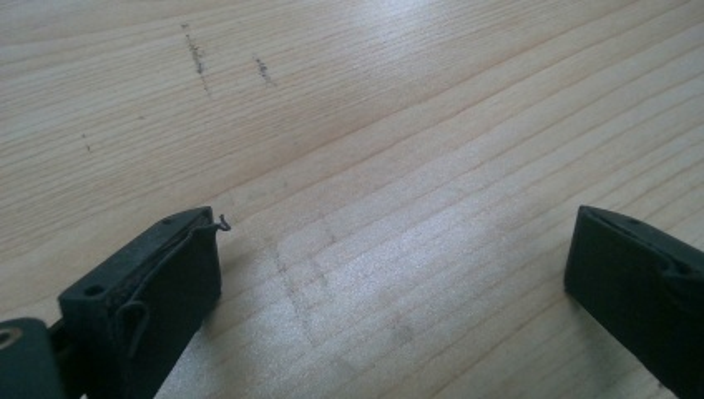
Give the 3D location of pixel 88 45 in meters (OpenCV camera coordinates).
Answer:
(-0.104, -0.061, 0.141)

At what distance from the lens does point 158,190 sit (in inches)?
4.44

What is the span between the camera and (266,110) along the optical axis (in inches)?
4.94

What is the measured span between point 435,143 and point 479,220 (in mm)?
29

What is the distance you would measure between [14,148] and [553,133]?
0.182 metres

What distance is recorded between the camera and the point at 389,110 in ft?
0.410

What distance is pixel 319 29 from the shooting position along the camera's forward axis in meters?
0.143

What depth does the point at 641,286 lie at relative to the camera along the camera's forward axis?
2.53 inches

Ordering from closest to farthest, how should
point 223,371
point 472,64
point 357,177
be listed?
point 223,371, point 357,177, point 472,64

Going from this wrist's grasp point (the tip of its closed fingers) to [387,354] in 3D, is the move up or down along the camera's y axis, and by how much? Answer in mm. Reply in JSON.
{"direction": "down", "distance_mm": 32}

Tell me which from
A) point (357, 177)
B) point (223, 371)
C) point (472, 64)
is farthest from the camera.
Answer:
point (472, 64)

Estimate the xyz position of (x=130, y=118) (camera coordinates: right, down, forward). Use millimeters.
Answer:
(-78, -28, 125)

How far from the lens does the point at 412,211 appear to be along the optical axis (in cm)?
10.8

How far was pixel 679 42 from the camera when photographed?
141mm

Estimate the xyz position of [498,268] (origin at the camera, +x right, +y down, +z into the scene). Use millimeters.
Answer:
(41, 19, 101)

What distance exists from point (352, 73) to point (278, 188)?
0.053 metres

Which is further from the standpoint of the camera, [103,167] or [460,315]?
[103,167]

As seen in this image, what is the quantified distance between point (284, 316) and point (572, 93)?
0.124m

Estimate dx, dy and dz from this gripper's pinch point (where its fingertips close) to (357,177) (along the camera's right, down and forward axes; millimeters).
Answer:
(-8, -15, 0)

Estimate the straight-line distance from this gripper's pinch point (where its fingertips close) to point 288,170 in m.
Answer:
0.035

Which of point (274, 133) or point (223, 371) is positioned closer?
point (223, 371)

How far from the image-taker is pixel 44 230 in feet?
0.354

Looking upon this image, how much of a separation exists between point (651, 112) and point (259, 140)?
137 millimetres

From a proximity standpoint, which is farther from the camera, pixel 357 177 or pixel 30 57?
pixel 30 57

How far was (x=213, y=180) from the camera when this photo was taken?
0.114m

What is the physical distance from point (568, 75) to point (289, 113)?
0.104 metres

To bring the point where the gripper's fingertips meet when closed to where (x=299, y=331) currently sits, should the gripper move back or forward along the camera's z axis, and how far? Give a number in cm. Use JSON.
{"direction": "back", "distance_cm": 1.9}
